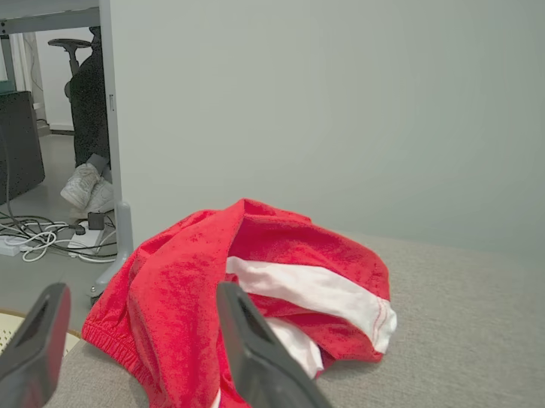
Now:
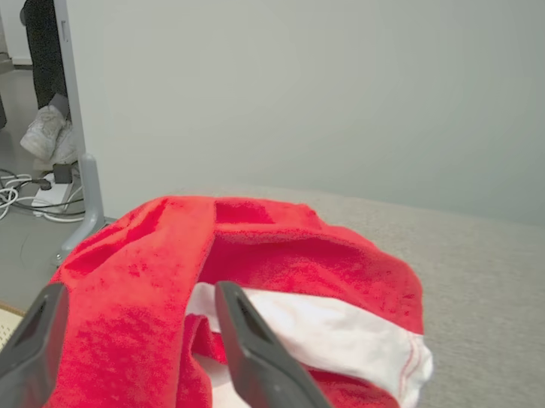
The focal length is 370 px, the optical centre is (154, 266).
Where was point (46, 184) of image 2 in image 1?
[80, 229]
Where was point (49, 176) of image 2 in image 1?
[84, 223]
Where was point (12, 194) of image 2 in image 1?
[50, 237]
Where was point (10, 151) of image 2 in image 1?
[46, 202]
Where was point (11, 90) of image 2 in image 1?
[48, 150]
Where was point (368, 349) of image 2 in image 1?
[347, 301]
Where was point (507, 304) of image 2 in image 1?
[467, 298]
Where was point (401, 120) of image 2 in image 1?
[395, 175]
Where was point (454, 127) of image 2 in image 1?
[441, 181]
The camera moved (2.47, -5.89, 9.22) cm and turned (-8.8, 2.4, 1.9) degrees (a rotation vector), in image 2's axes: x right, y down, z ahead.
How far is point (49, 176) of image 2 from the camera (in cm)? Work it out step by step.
Match in image 1: (84, 223)
Lens distortion: small
With the camera's turn undone = (84, 223) rotated by (8.8, -2.4, -1.9) degrees = (63, 166)
Parallax in x = 63 - 49 = 14 px
Pixels from centre = 63 - 154 = -91 px
Depth = (focal length * move right - pixels from centre * move ahead) / parallax = (370 * 2.47 - (-91) * 9.22) / 14 = (913.9 - (-839.02)) / 14 = 1752.92 / 14 = 125.2 cm
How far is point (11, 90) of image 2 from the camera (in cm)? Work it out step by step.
Match in image 1: (48, 150)
Lens distortion: small
With the camera's turn undone = (48, 150) rotated by (8.8, -2.4, -1.9) degrees = (19, 86)
Parallax in x = 19 - 11 = 8 px, too small to triangulate
Estimated depth: about 218.1 cm
